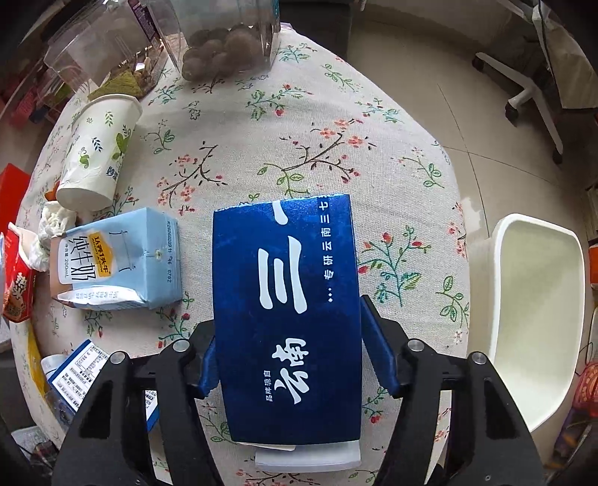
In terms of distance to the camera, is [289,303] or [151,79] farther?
[151,79]

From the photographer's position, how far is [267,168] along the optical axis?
0.452ft

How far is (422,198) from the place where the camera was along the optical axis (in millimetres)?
130

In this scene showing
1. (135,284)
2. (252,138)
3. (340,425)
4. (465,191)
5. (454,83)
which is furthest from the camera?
(454,83)

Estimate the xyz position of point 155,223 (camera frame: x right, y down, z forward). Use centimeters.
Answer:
(-7.3, -1.1, 10.1)

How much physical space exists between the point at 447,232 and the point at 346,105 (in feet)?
0.395

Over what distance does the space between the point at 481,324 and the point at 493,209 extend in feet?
1.539

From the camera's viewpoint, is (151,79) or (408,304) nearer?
(408,304)

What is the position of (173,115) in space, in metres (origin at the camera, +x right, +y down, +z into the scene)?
(-0.105, -0.108, 0.150)

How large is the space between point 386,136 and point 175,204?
152 millimetres

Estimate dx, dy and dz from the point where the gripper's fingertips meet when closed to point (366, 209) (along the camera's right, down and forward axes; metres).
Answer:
(0.038, -0.057, 0.000)

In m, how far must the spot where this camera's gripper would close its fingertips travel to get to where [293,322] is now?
0.052

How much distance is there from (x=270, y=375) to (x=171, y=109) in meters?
0.208

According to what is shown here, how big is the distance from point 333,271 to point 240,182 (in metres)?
0.087

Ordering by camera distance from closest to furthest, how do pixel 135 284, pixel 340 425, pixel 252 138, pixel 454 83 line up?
pixel 340 425 < pixel 135 284 < pixel 252 138 < pixel 454 83

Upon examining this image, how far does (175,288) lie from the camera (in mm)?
115

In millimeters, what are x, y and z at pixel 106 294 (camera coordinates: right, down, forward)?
(-113, 29, 98)

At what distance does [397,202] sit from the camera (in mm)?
130

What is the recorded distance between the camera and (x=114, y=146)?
114mm

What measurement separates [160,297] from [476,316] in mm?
200

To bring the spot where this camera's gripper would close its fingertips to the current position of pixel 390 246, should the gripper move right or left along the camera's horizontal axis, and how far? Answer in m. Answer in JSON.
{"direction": "right", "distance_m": 0.051}

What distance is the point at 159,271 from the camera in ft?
0.334

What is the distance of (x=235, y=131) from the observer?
0.477 feet

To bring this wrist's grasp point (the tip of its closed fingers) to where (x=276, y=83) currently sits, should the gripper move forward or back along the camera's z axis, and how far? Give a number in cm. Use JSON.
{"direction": "forward", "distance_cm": 2.5}

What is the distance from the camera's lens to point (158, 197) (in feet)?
0.450

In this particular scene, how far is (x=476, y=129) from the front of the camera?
0.454 metres

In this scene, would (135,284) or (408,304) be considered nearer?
(135,284)
